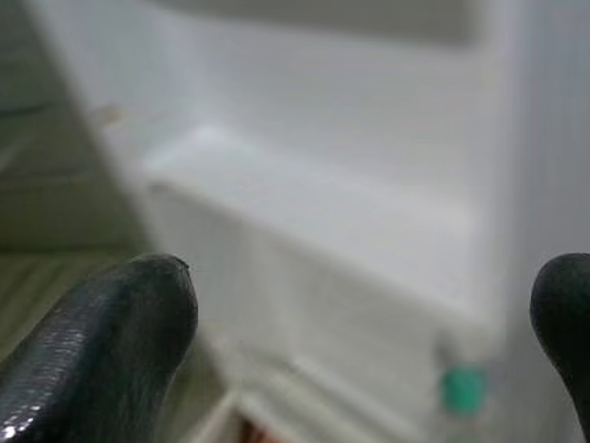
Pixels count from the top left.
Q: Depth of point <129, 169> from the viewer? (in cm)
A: ~45.4 cm
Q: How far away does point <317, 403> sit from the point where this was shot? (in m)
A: ~0.702 m
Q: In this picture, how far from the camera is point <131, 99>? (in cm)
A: ~45.9 cm
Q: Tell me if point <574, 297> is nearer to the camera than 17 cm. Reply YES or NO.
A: YES
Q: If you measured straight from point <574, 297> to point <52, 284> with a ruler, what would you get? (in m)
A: ~0.582 m
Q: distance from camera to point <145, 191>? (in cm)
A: ~47.0 cm
